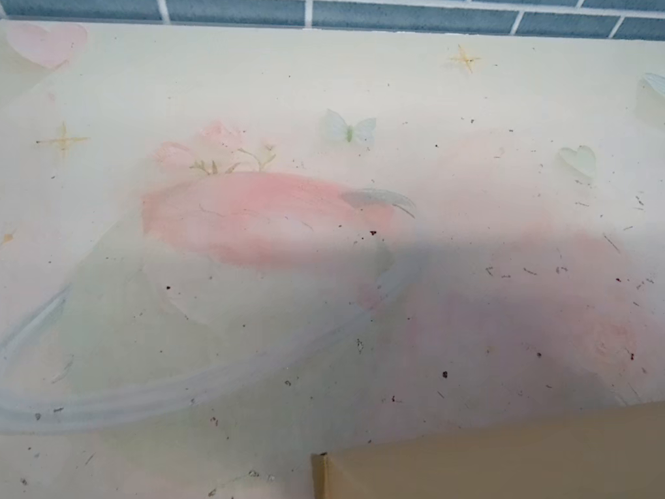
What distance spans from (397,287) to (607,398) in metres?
0.152

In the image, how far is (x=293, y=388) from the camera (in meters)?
0.247

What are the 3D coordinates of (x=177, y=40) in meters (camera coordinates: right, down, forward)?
(-0.121, -0.152, 0.395)

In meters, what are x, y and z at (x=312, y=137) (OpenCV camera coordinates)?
(-0.013, -0.077, 0.354)

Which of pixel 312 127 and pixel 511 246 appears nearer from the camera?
pixel 511 246

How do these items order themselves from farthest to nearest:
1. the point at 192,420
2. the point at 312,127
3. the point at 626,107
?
the point at 626,107 → the point at 312,127 → the point at 192,420

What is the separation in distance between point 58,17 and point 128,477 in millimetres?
374

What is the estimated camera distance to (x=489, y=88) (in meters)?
0.407

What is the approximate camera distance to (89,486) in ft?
0.707

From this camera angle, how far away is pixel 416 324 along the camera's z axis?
0.274m

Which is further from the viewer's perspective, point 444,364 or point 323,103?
point 323,103

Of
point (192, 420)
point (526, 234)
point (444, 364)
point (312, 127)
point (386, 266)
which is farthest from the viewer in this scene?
point (312, 127)

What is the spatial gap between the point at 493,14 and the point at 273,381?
419mm

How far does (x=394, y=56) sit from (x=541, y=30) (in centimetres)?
20.1

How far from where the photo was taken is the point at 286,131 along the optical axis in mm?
355

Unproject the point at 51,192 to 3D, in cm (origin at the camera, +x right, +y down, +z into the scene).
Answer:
(-17.5, -3.1, 30.8)

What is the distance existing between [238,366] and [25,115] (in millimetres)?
228

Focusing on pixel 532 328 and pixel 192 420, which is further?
pixel 532 328

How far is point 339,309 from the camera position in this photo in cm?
27.6

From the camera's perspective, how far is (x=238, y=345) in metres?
0.259

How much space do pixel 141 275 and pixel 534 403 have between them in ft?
0.825

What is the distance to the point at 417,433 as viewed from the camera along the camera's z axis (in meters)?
0.237

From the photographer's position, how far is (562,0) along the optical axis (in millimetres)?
470
